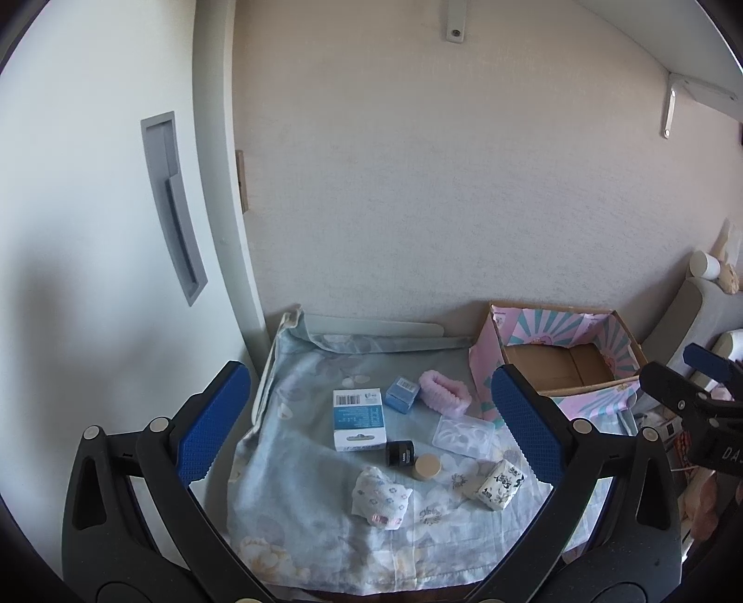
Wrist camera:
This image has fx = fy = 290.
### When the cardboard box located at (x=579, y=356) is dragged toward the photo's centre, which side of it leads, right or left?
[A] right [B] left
B

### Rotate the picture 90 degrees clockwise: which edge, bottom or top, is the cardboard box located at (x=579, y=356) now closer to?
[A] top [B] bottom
B

